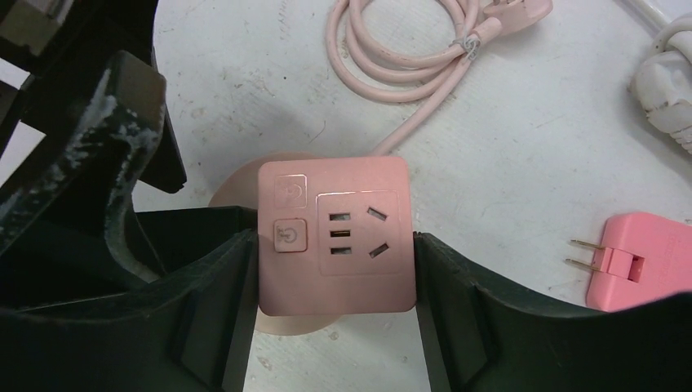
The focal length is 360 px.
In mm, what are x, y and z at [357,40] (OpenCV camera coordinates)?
(10, -105, 239)

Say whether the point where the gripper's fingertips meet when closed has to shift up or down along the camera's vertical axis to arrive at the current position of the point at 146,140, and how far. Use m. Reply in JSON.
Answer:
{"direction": "up", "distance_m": 0.028}

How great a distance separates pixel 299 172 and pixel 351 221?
0.03 meters

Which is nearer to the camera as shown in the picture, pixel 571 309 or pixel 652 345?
pixel 652 345

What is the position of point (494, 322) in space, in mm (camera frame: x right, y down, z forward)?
(29, 25, 68)

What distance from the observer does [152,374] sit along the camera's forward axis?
62mm

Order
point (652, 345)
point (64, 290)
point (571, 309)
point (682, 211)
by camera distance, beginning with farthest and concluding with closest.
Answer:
point (682, 211) → point (64, 290) → point (571, 309) → point (652, 345)

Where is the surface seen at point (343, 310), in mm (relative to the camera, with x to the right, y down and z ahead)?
(0, 42, 129)

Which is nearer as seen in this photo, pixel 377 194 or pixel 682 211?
pixel 377 194

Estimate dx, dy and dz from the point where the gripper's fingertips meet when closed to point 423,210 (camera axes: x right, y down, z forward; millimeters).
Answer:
(52, -9, 70)

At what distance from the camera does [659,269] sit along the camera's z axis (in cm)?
19.1

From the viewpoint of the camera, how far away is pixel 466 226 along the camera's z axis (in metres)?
0.22

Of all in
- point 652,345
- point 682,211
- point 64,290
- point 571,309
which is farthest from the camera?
point 682,211

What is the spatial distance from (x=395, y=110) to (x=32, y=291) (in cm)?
19.7

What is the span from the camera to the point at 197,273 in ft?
0.31

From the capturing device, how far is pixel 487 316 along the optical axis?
2.83 inches

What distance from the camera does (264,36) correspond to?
0.798 feet

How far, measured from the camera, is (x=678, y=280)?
0.19m

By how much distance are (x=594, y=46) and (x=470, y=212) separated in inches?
5.40

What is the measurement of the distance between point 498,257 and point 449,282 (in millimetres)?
133

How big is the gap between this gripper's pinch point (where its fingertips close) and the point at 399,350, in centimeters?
10.1

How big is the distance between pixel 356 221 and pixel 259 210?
0.122ft

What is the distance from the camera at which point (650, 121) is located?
19.8cm

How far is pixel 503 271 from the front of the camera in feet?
0.69

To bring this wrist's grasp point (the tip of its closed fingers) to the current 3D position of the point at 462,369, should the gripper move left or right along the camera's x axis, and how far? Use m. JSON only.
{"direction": "right", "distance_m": 0.032}

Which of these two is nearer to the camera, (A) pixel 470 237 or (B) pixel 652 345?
(B) pixel 652 345

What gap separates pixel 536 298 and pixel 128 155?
0.294 feet
